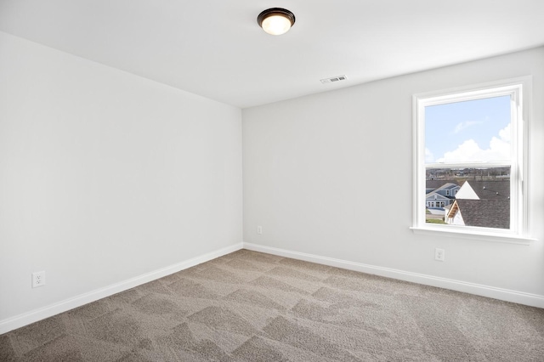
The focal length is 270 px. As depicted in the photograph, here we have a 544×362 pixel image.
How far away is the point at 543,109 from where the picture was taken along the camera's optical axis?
2.50m

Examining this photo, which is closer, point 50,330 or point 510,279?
point 50,330

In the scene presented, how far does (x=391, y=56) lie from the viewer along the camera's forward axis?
2.70 metres

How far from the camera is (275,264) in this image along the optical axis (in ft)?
12.6

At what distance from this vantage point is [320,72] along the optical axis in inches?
122

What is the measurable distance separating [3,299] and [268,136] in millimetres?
3455

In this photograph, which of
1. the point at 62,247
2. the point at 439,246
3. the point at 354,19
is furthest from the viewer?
the point at 439,246

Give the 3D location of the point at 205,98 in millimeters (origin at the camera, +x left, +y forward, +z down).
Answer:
(978, 4000, -1215)

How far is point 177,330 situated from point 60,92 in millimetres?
2392

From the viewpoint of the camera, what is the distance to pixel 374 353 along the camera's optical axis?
1.92 m

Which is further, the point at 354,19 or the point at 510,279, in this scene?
the point at 510,279

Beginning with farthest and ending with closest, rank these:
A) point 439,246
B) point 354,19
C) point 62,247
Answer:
point 439,246 > point 62,247 > point 354,19

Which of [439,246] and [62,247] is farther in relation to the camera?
[439,246]

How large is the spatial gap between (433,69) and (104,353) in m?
4.02

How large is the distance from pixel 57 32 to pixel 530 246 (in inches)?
181

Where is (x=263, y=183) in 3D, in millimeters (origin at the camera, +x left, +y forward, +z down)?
(146, 4461, 35)

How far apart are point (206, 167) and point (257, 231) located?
1373 millimetres

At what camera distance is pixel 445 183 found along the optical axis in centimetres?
310

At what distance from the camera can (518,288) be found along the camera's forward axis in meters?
2.64

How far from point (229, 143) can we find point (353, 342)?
3.27 metres

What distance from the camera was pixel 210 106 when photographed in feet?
13.4

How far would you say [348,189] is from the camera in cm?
363

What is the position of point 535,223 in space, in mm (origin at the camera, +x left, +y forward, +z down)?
(-2469, 2561, 395)
